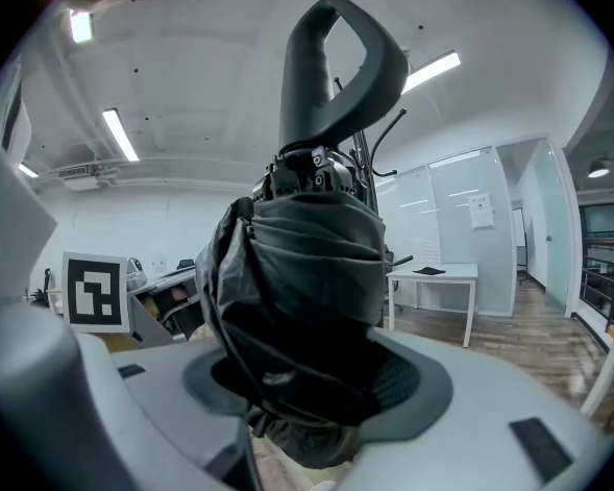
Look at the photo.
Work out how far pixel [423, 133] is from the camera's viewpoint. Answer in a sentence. Along the camera's viewing axis, pixel [423, 133] is 2.01 metres out.
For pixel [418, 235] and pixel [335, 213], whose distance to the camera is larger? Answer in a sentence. Between pixel [418, 235] and pixel [335, 213], the more distant from the lens is pixel [418, 235].
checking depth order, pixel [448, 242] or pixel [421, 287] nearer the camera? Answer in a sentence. Pixel [448, 242] and pixel [421, 287] differ in depth, and the closer of them is pixel [448, 242].
